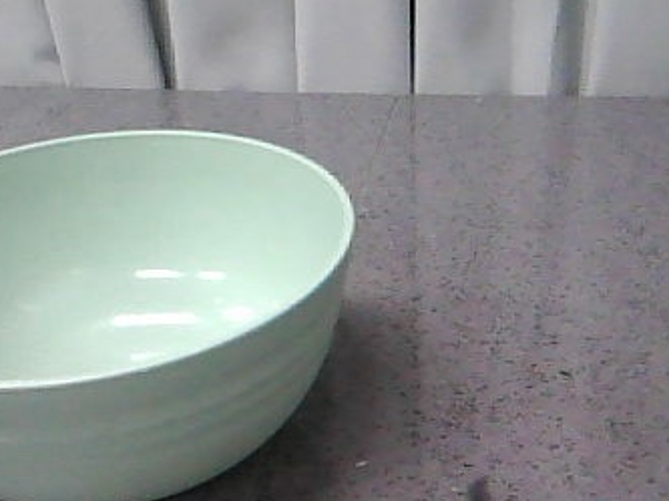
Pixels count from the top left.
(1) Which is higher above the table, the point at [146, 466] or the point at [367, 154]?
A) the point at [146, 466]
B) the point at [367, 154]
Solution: A
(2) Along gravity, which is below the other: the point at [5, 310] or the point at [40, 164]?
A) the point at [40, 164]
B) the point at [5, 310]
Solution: B
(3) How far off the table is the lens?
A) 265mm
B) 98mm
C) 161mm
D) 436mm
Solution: A
